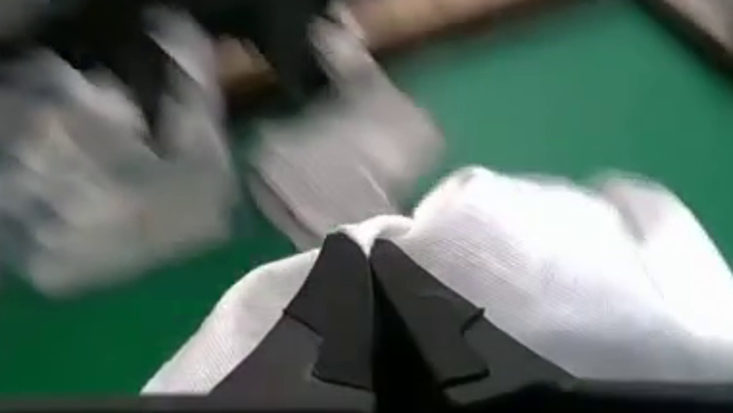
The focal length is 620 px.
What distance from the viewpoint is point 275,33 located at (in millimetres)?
279

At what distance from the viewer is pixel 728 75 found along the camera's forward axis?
20.91 inches

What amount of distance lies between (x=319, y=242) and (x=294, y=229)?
0.031 meters

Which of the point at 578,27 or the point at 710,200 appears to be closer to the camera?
the point at 710,200

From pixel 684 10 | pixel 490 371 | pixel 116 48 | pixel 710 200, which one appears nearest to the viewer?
pixel 490 371

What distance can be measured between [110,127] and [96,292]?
16.5cm

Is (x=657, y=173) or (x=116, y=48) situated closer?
(x=116, y=48)

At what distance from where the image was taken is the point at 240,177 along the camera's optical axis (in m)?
0.583

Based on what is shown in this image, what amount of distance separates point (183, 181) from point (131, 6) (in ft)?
0.877

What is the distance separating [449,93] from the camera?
0.598 meters

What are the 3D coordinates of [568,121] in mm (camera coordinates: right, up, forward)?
(170, 72, 540)

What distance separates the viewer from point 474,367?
0.213 ft

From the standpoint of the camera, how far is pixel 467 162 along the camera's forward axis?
0.538 meters

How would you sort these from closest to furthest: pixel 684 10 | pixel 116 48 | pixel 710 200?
pixel 116 48
pixel 710 200
pixel 684 10

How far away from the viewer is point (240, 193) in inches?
22.77

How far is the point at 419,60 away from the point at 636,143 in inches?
9.01

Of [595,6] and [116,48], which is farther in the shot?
[595,6]

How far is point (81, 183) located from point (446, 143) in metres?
0.315

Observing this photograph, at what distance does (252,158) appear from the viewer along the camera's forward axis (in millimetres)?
559

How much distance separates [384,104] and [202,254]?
0.709 feet

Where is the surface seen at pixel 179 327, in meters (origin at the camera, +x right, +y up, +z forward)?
(-0.151, -0.097, 0.499)

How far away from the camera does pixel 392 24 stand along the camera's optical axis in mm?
662

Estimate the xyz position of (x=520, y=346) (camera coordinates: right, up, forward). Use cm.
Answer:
(1.6, -1.5, 7.0)
